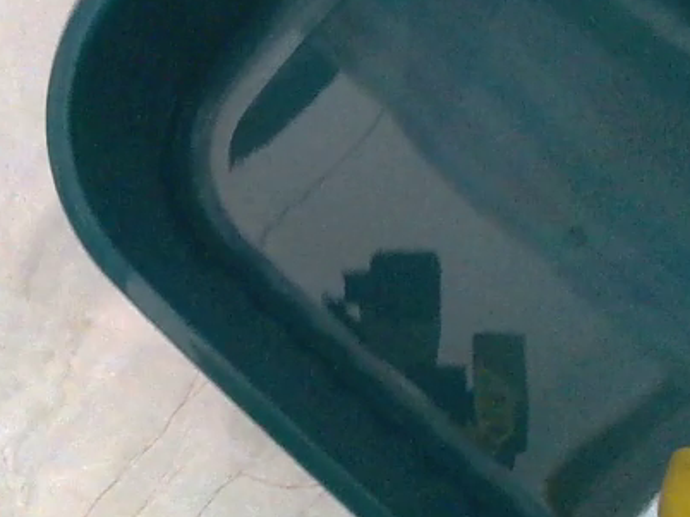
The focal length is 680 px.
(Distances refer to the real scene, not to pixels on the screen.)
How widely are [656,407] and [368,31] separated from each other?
5.41 inches

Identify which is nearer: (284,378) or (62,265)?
(284,378)

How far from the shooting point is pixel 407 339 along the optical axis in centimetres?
19.9

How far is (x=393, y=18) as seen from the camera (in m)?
0.20

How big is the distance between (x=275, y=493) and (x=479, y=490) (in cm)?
5.9

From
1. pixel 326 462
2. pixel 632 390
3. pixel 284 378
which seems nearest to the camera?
pixel 326 462

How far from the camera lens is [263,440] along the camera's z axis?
199mm

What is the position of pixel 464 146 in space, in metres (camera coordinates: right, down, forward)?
(0.035, -0.033, 0.200)

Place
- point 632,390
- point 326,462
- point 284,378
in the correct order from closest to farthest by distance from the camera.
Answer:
point 326,462 < point 284,378 < point 632,390

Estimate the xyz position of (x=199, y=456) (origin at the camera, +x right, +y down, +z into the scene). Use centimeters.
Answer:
(-4.3, 5.9, 20.1)

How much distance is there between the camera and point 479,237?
0.20 m

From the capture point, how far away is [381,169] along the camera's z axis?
0.20 meters

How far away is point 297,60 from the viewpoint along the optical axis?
0.669 feet

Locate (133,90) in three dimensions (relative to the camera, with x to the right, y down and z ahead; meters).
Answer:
(-0.055, -0.043, 0.170)

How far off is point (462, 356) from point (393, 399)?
0.077 ft

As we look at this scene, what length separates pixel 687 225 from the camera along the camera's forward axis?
19.7 cm

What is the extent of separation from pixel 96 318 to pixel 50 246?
2.7 centimetres

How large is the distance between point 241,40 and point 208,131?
30 mm

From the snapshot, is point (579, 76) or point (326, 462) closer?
point (326, 462)

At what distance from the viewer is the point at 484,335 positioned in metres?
0.20

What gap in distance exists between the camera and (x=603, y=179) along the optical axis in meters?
0.20

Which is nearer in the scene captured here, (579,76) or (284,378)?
(284,378)
